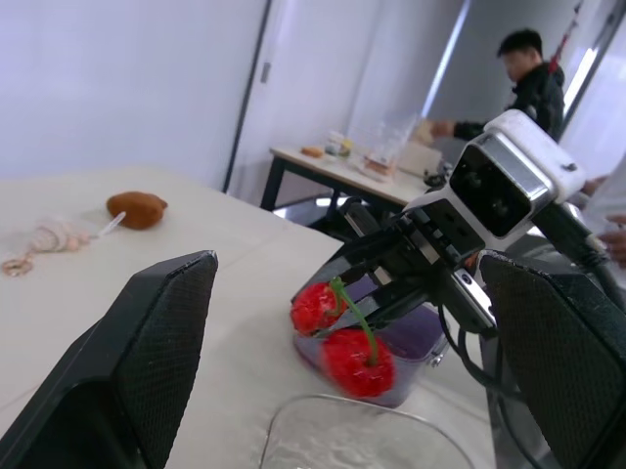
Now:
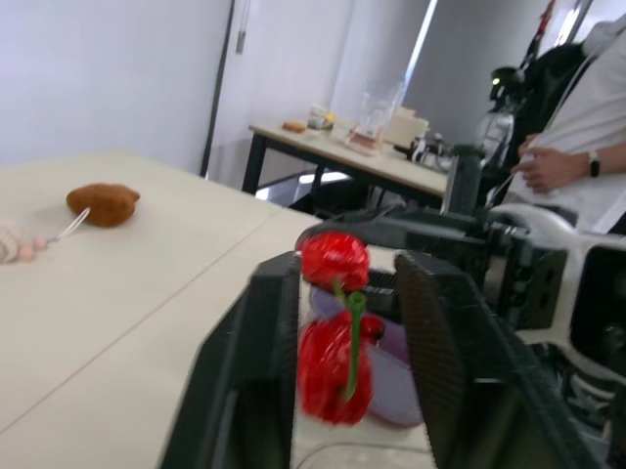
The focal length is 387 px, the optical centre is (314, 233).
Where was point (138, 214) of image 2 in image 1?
[165, 220]
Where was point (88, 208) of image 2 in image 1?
[124, 212]
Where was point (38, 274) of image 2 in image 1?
[82, 262]
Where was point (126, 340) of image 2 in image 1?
hidden
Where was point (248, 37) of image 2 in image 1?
[274, 68]
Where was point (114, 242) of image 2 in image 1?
[145, 242]
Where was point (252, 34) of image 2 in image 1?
[277, 66]
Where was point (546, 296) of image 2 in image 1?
moved
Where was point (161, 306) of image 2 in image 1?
hidden
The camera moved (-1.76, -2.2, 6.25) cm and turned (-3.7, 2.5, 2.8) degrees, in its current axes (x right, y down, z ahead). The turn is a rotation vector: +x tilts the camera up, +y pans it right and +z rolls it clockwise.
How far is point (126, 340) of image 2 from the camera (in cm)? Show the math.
In image 1: hidden, so can't triangulate
Depth ≈ 34.6 cm
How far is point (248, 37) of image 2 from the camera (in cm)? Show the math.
In image 1: (274, 68)
Lens distortion: small
Corrected for the turn = (274, 68) rotated by (3.7, -2.5, -2.8) degrees = (246, 39)
Shift in x = 246 − 248 = -2 px, too small to triangulate
Depth ≈ 131.5 cm
